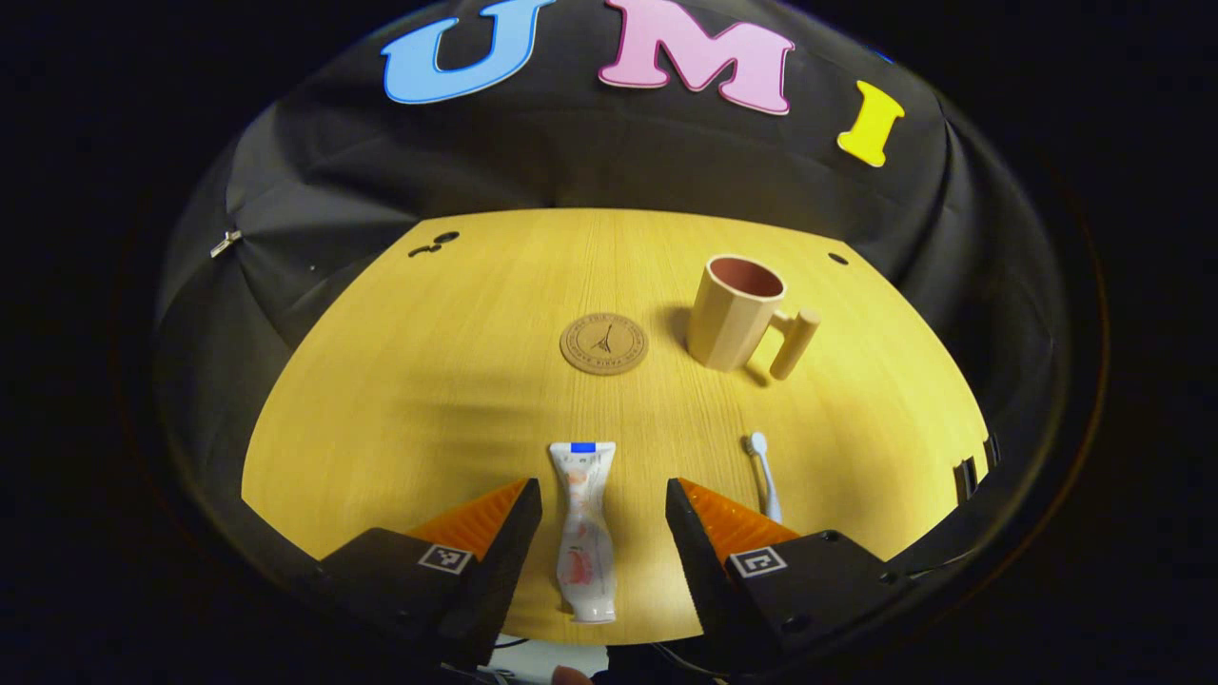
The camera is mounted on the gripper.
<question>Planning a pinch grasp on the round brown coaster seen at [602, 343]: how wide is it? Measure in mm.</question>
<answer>roughly 90 mm</answer>
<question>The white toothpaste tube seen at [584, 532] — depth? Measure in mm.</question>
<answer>171 mm from the camera.</answer>
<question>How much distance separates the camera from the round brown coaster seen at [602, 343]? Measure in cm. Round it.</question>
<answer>Depth: 31 cm.</answer>
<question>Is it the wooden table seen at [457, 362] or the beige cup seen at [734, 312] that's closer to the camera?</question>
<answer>I'd say the beige cup.</answer>
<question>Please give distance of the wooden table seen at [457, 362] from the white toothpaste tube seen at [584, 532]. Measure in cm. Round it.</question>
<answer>Approximately 22 cm.</answer>
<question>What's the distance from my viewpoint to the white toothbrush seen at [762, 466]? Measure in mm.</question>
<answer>Maybe 212 mm.</answer>
